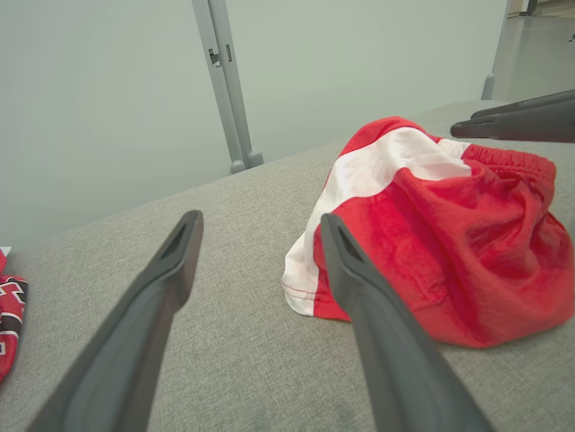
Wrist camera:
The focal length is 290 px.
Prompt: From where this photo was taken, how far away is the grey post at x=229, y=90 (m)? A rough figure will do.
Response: 0.63m

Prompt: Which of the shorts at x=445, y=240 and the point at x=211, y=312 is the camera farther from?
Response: The point at x=211, y=312

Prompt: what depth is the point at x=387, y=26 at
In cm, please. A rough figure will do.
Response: 75cm

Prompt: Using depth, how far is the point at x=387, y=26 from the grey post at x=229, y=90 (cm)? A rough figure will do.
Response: 45cm

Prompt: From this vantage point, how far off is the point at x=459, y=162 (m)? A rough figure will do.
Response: 0.19m

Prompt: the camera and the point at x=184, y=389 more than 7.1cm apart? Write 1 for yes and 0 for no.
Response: 1

